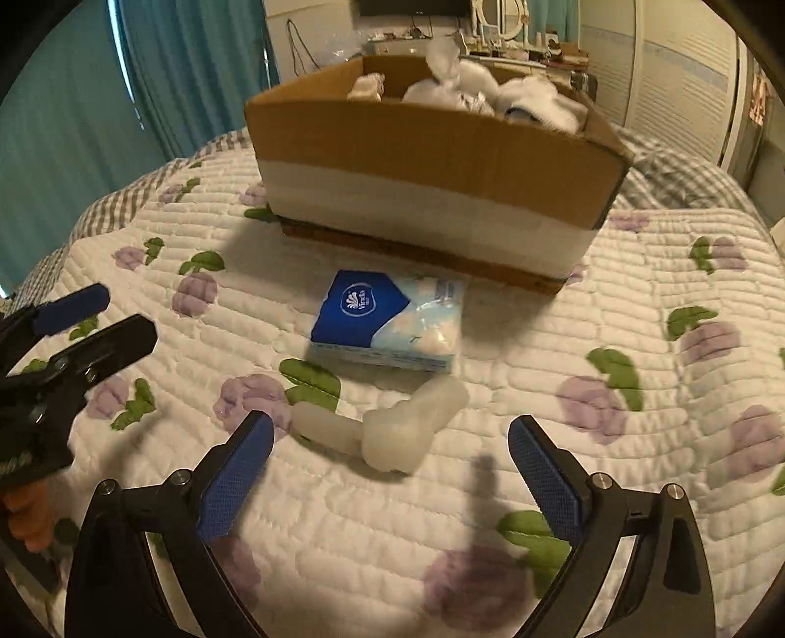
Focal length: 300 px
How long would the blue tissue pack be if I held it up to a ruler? Roughly 2.8 inches.
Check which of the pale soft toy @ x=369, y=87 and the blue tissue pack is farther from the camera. The pale soft toy.
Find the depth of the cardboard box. Roughly 5.2 inches.
